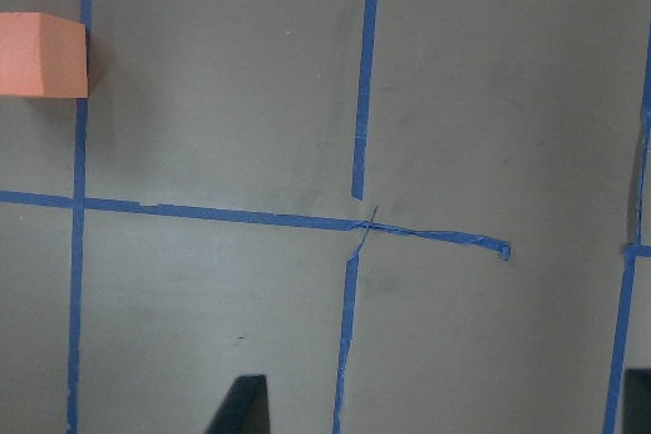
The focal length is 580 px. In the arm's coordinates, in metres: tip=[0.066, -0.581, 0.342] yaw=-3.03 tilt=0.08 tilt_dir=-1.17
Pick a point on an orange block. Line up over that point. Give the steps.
Orange block: pixel (40, 48)
Going straight down, the gripper lands at: (427, 234)
Offset right in the picture ≈ -0.288 m
Offset up in the picture ≈ 0.156 m
Picture right, in the arm's axes = (cos(yaw), sin(yaw)) = (cos(-3.03), sin(-3.03)) = (-0.994, -0.111)
Picture up, in the arm's axes = (-sin(yaw), cos(yaw)) = (0.111, -0.994)
Move = offset right × picture right + offset up × picture up = -0.288 × (-0.994, -0.111) + 0.156 × (0.111, -0.994) = (0.304, -0.123) m
Target = tip + move = (0.066, -0.581) + (0.304, -0.123) = (0.370, -0.704) m
Length of the move = √(0.304² + (-0.123)²) = 0.328 m
Already lined up (within 0.02 m)? 0.328 ≥ 0.02, so no
